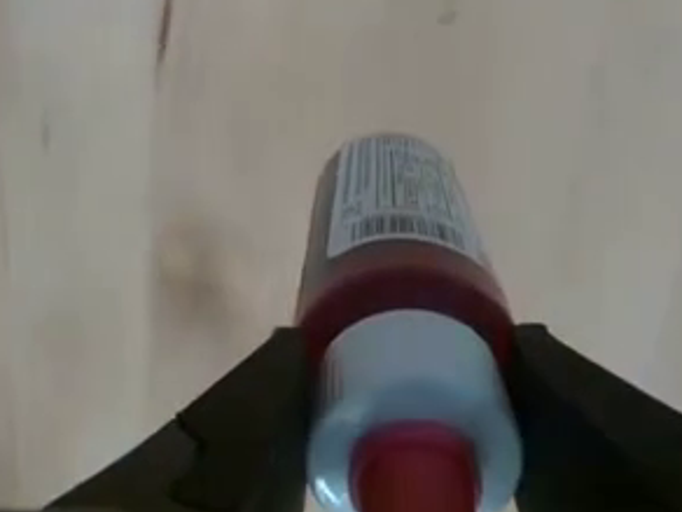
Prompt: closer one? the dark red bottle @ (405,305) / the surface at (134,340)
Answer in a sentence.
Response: In the comparison between the dark red bottle @ (405,305) and the surface at (134,340), the closer to the camera is the dark red bottle @ (405,305).

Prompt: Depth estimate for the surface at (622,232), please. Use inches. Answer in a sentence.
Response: The camera depth at the surface at (622,232) is 10.5 inches.

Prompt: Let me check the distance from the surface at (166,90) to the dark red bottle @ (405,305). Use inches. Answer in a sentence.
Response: The estimated distance from the dark red bottle @ (405,305) to the surface at (166,90) is 6.2 inches.

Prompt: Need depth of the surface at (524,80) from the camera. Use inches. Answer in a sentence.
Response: Relative to the camera, the surface at (524,80) sits at a depth of 9.6 inches.

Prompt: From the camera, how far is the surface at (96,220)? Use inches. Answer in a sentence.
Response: Relative to the camera, the surface at (96,220) sits at a depth of 9.7 inches.

